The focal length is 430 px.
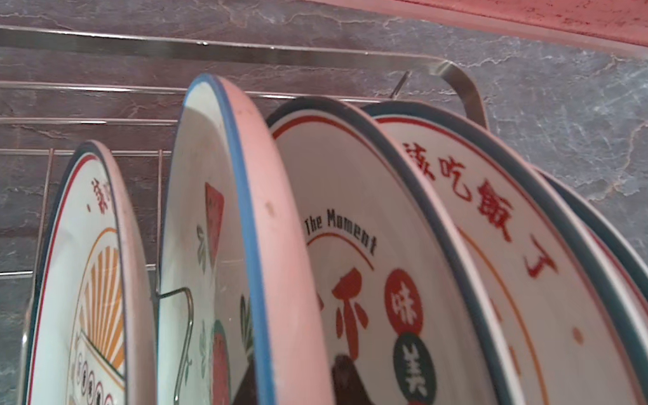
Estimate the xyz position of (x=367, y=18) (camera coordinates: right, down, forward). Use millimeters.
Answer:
(36, -147, 349)

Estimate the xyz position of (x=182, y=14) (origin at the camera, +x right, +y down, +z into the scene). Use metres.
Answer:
(-0.107, -0.132, 0.299)

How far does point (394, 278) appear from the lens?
11.1cm

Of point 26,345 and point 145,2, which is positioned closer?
point 26,345

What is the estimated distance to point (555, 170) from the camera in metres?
0.38

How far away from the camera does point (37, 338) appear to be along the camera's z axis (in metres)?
0.21

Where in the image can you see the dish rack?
(112, 45)

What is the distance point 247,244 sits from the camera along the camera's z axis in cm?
8.1

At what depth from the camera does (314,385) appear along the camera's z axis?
0.07 m

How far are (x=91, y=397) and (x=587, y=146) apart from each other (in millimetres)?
407

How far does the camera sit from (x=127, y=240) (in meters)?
0.10

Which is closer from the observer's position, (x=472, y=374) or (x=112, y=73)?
(x=472, y=374)

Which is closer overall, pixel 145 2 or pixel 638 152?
pixel 145 2

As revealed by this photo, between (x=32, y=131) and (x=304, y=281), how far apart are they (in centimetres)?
25.4

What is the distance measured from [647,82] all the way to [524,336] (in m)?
0.43

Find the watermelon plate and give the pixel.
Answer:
(212,271)

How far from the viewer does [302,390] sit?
0.229 feet

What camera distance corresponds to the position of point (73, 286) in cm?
19.4

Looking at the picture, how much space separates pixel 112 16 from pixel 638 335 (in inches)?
12.65
